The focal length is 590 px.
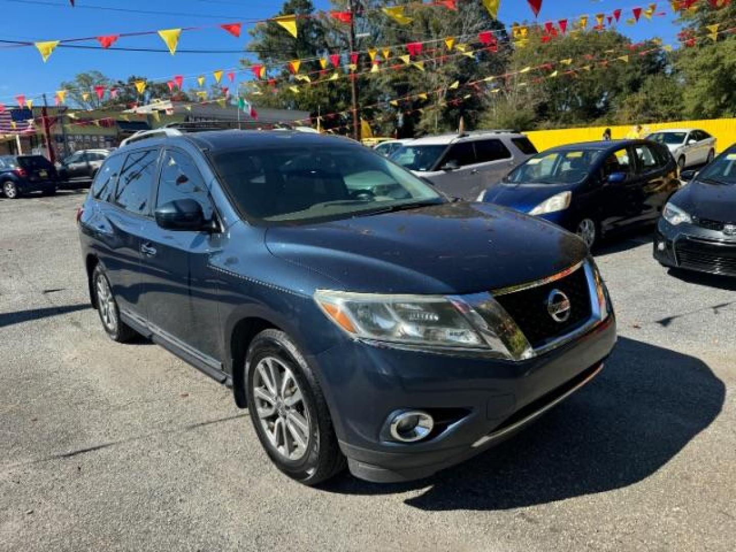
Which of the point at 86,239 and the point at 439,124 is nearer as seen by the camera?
the point at 86,239

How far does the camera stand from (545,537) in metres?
2.46

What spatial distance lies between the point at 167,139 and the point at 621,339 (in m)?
3.76

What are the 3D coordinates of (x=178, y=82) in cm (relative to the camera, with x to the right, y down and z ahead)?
(-591, -604, 1823)

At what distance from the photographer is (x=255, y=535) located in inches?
103

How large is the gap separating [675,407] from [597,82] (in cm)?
5374

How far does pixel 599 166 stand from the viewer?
8.07 metres

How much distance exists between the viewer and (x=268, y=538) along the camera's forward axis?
2584 millimetres

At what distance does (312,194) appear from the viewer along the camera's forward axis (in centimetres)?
361

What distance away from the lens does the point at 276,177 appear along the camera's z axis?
3605 millimetres

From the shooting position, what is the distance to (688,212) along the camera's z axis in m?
6.14

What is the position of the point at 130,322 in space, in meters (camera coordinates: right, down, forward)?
(-1.90, 0.37, 4.68)

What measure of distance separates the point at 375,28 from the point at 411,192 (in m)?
58.0

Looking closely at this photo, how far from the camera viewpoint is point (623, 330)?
15.9ft

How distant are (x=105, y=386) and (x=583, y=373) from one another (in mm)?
3365

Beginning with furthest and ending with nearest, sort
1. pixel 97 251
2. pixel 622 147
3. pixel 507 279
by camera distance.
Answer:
pixel 622 147 → pixel 97 251 → pixel 507 279

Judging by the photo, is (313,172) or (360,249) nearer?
(360,249)

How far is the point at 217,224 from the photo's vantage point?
10.8ft

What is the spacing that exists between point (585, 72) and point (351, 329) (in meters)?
52.2

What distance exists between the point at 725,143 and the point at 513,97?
25.9 meters

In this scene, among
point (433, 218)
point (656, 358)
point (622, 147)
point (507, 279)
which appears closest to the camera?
point (507, 279)

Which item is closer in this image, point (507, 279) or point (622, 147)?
point (507, 279)

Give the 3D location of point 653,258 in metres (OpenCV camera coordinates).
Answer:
(3.53, -0.21, 7.24)
